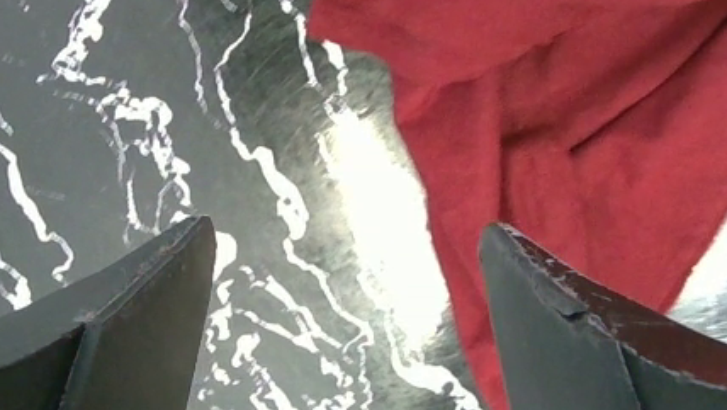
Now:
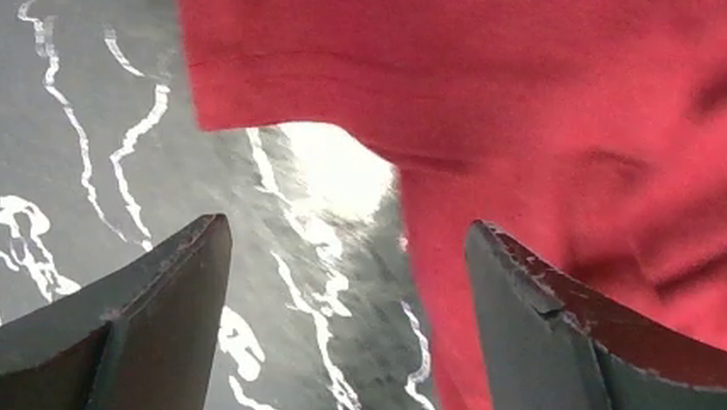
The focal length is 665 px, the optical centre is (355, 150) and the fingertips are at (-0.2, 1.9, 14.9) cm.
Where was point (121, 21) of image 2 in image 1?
out of view
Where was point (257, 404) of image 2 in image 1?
[302, 262]
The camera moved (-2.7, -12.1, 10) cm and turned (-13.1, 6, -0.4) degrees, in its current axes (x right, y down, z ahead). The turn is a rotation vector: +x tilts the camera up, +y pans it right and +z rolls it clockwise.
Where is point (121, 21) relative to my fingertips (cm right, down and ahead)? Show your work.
In image 1: out of view, so can't triangulate
Estimated depth ≈ 19.4 cm
Right of the camera = (x − centre x) × depth / focal length = (121 − 355) × 19.4 / 665 = -6.8 cm
Down from the camera = (y − centre y) × depth / focal length = (21 − 150) × 19.4 / 665 = -3.8 cm
Offset = (right, down, depth) − fingertips = (-6.8, -3.8, 19.4) − (-0.2, 1.9, 14.9) = (-6.6, -5.7, 4.5) cm
Between the fingers? no
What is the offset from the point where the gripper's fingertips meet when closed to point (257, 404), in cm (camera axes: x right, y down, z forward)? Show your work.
In image 1: (302, 262)
Lens distortion: small
Without the rotation = (302, 262) rotated by (13.1, -6, 0.4) degrees = (232, 109)
Parallax in y = 109 − 404 = -295 px
Pixels from centre = 109 − 150 = -41 px
Depth = (focal length × move down − pixels from centre × move ahead) / parallax = (665 × (-12.1) − (-41) × 10) / (-295) = (-8046.5 − (-410)) / (-295) = -7636.5 / (-295) = 25.9 cm
Right of the camera = (x − centre x) × depth / focal length = (257 − 355) × 25.9 / 665 = -3.8 cm
Down from the camera = (y − centre y) × depth / focal length = (404 − 150) × 25.9 / 665 = 9.9 cm
Offset = (right, down, depth) − fingertips = (-3.8, 9.9, 25.9) − (-0.2, 1.9, 14.9) = (-3.6, 8.0, 11.0) cm
Between the fingers? no
